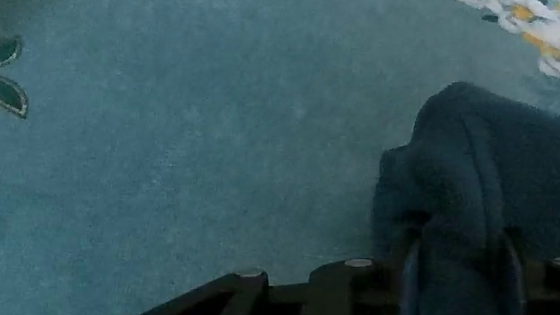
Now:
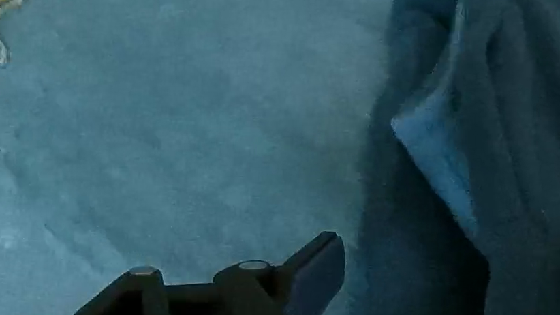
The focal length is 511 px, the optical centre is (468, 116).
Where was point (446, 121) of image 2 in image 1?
out of view
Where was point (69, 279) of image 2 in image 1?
out of view
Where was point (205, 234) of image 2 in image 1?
out of view
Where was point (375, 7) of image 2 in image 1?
[354, 202]
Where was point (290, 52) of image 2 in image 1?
out of view
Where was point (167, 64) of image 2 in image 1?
out of view
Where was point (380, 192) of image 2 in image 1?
out of view
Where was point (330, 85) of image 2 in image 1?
out of view
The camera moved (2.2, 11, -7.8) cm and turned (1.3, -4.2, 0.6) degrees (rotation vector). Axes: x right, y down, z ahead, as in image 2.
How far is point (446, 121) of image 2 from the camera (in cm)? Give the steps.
Same point in image 1: out of view, so can't triangulate
Estimated depth ≈ 18.5 cm
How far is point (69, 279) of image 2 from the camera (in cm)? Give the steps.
Same point in image 1: out of view, so can't triangulate
Estimated depth ≈ 12.5 cm
